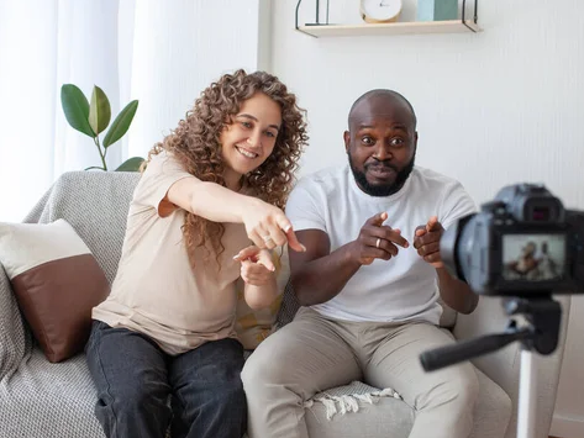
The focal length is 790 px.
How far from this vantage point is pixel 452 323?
6.80 ft

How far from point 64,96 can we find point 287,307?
1033 millimetres

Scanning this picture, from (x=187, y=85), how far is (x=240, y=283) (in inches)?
45.2

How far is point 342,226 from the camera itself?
6.50 ft

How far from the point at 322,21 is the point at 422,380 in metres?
1.52

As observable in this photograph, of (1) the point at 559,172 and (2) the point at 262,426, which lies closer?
(2) the point at 262,426

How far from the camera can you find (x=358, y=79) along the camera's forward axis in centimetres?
274

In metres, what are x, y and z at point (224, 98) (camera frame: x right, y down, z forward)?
(-0.16, -0.29, 1.87)

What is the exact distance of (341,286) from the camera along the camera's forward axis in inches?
72.4

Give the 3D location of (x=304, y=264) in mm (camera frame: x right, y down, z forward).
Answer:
(30, 109, 1883)

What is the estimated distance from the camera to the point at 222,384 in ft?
5.45

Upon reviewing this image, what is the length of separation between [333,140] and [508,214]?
1.95 metres

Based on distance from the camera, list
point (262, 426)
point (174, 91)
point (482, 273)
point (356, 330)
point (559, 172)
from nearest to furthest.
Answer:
point (482, 273)
point (262, 426)
point (356, 330)
point (559, 172)
point (174, 91)

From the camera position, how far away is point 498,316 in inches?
74.9

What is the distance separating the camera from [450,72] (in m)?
2.60

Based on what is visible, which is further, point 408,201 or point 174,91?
point 174,91

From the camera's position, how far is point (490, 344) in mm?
828

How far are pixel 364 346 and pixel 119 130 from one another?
1227 millimetres

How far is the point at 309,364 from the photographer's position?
1.77 metres

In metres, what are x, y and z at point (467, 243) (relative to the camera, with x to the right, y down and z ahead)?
(0.21, 0.03, 0.93)

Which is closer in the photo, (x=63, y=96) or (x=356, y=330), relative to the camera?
(x=356, y=330)

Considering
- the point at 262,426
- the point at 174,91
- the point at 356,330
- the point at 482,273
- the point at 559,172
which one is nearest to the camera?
the point at 482,273

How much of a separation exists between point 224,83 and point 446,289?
0.72m
